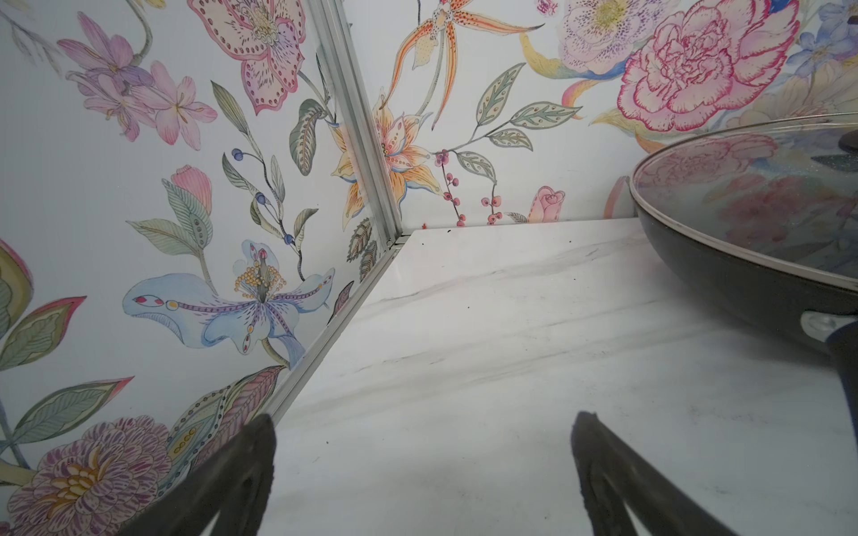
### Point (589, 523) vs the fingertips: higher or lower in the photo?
lower

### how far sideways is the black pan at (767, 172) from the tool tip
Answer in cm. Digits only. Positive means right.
35.3

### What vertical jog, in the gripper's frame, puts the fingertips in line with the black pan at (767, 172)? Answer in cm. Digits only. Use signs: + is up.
2.5

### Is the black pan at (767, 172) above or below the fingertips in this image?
above

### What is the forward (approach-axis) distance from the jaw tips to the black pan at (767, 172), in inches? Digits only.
9.9

